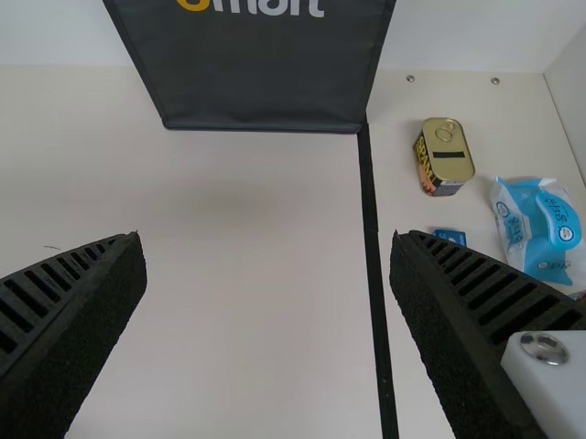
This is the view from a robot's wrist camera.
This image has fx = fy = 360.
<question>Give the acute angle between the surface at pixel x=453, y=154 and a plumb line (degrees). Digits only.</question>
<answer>88</answer>
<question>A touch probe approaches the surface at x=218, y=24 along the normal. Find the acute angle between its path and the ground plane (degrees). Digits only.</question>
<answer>1</answer>
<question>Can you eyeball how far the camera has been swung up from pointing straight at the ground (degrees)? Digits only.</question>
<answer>24</answer>
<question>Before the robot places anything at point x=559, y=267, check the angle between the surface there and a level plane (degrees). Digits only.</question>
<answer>50</answer>
